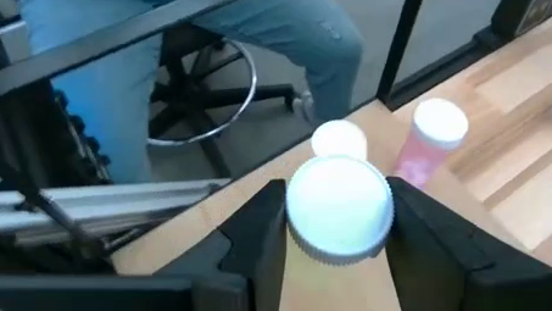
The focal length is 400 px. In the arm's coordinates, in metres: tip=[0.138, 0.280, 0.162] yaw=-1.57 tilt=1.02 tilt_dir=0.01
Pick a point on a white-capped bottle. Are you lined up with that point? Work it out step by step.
White-capped bottle: at (339, 207)
Spot straight below the gripper: (331, 197)
Offset right in the image: about 0.001 m
Offset up in the image: about -0.009 m
Image right, in the arm's axes = (cos(yaw), sin(yaw)) = (cos(-1.57), sin(-1.57)) = (0.001, -1.000)
Image up, in the arm's axes = (-sin(yaw), cos(yaw)) = (1.000, 0.001)
Move = offset right * image right + offset up * image up = 0.001 * (0.001, -1.000) + (-0.009) * (1.000, 0.001) = (-0.009, -0.001) m
Goal = tip + move = (0.138, 0.280) + (-0.009, -0.001) = (0.129, 0.279) m
Length of the move = sqrt((-0.009)^2 + (-0.001)^2) = 0.009 m
Lined up (within 0.02 m)? 0.009 < 0.02, so yes
